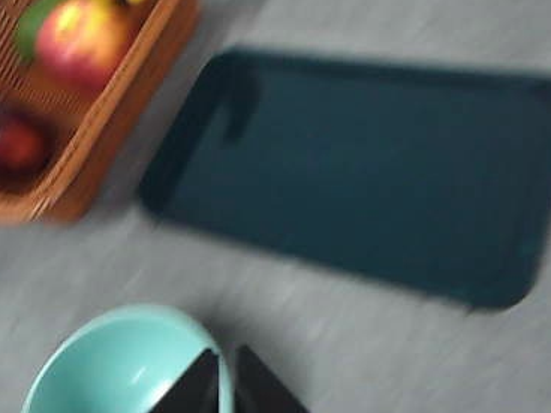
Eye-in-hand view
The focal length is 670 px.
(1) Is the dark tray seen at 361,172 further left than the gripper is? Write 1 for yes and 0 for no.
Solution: 0
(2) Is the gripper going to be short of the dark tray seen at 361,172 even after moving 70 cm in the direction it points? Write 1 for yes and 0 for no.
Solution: 0
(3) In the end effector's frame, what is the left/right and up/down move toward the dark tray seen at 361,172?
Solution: 8.8 cm right, then 6.3 cm down
